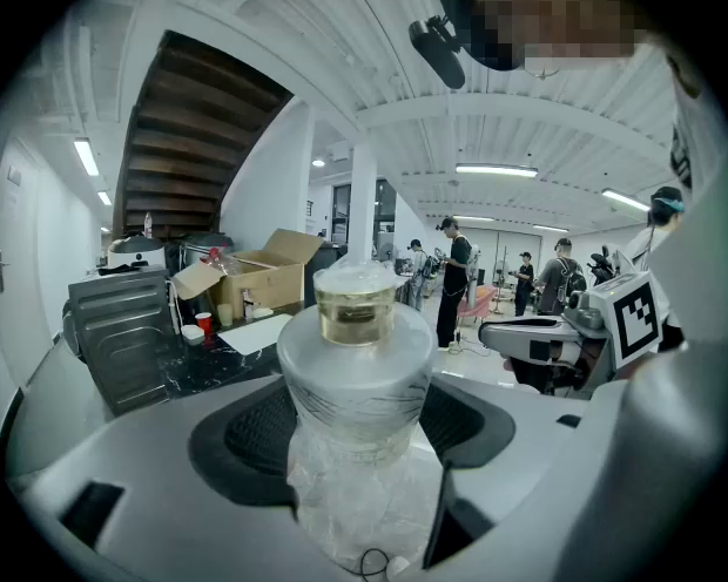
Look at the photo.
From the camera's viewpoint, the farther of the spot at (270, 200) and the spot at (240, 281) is the spot at (270, 200).
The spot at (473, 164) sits 6.3 ft from the camera.
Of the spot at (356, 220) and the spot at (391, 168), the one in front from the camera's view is the spot at (356, 220).
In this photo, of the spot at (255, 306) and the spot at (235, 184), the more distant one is the spot at (235, 184).
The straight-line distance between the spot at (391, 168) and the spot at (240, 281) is 10.4 ft.
